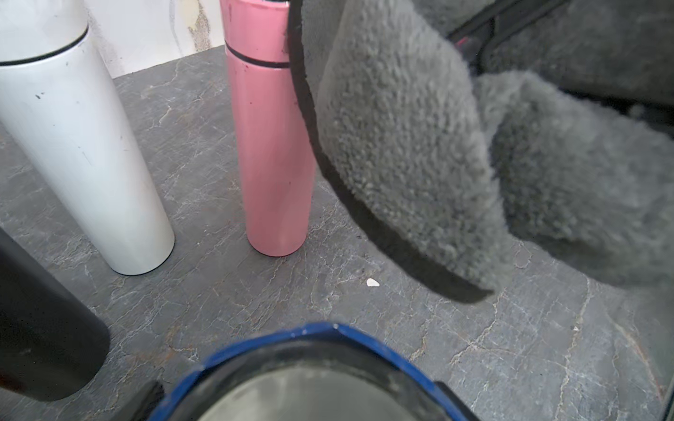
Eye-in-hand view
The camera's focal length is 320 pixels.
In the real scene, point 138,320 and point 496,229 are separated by eleven inches, point to point.
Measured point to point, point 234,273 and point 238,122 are six inches apart.
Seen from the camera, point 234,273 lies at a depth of twelve inches.
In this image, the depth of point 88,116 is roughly seven inches.
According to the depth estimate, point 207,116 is seventeen inches from the camera.
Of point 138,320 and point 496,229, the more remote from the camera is point 138,320.
